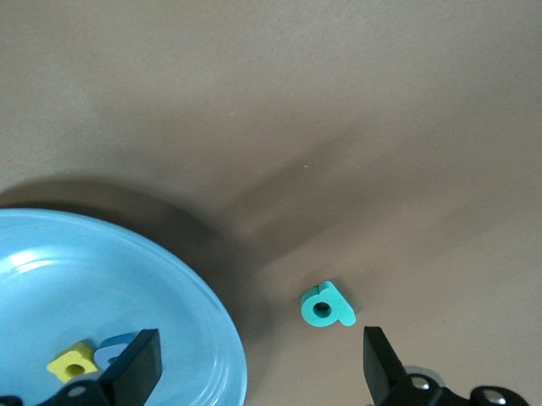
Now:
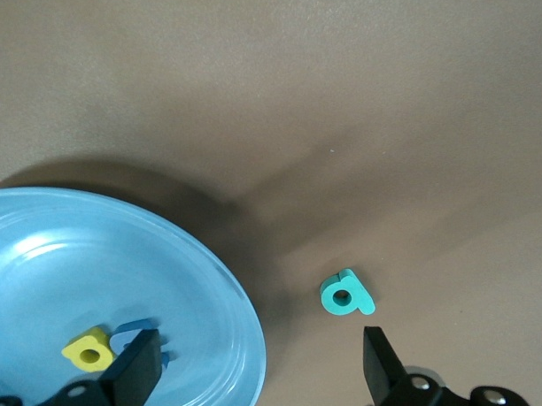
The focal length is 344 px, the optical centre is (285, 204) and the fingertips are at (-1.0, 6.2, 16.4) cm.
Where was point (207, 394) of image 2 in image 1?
out of view
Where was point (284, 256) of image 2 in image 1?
[264, 269]
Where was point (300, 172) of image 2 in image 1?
[279, 186]
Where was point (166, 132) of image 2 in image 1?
[142, 151]
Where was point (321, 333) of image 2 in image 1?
[302, 345]
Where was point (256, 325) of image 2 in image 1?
[235, 338]
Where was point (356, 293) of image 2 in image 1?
[336, 305]
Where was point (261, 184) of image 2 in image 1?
[240, 199]
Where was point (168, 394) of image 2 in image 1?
out of view
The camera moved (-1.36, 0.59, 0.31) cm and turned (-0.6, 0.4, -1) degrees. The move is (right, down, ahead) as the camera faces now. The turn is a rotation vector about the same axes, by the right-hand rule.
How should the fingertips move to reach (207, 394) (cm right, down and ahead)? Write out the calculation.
Same point in image 1: out of view, so can't triangulate
Depth ≈ 21.9 cm
Right of the camera = (x − centre x) × depth / focal length = (207 − 285) × 21.9 / 344 = -5.0 cm
Down from the camera = (y − centre y) × depth / focal length = (394 − 204) × 21.9 / 344 = 12.1 cm
From the fingertips = (right, down, depth) − fingertips = (-5.0, 12.1, 21.9) − (-1.0, 6.2, 16.4) = (-4.0, 5.9, 5.5) cm
If I closed now, would that point be between the fingertips? no
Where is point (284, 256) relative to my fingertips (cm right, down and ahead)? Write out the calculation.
Same point in image 1: (264, 269)
Lens distortion: small
Corrected for the turn = (264, 269) rotated by (0.6, -0.4, 1) degrees = (261, 265)
Parallax in x = 261 − 284 = -23 px
Pixels from centre = 261 − 285 = -24 px
Depth = (focal length × move right − pixels from centre × move ahead) / parallax = (344 × (-1.36) − (-24) × 0.31) / (-23) = (-467.84 − (-7.44)) / (-23) = -460.4 / (-23) = 20.0 cm
Right of the camera = (x − centre x) × depth / focal length = (284 − 285) × 20.0 / 344 = -0.1 cm
Down from the camera = (y − centre y) × depth / focal length = (256 − 204) × 20.0 / 344 = 3.0 cm
From the fingertips = (right, down, depth) − fingertips = (-0.1, 3.0, 20.0) − (-1.0, 6.2, 16.4) = (0.9, -3.2, 3.6) cm
If I closed now, would that point be between the fingertips? no
